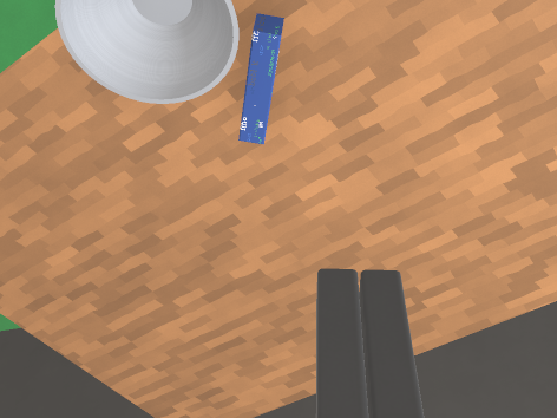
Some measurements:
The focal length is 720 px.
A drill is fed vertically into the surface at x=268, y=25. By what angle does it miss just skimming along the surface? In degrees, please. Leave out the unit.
0

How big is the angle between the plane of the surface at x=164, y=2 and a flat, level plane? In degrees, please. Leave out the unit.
0

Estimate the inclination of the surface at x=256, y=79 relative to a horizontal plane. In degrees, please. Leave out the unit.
0

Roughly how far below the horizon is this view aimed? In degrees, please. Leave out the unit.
47

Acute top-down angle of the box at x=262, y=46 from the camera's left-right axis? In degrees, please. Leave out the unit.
82

